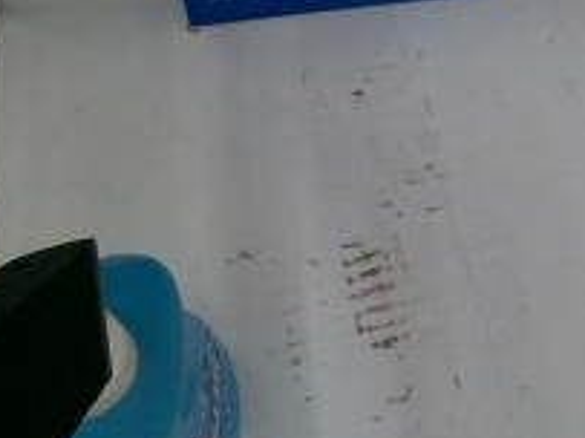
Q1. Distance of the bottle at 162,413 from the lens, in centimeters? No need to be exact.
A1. 22 centimeters

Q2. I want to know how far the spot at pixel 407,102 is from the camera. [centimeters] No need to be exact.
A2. 44 centimeters

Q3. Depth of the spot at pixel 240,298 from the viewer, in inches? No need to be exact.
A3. 15 inches

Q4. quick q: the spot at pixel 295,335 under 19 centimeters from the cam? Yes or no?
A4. no

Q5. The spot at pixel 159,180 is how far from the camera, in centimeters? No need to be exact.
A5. 43 centimeters

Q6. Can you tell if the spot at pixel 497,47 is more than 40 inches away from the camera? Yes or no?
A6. no

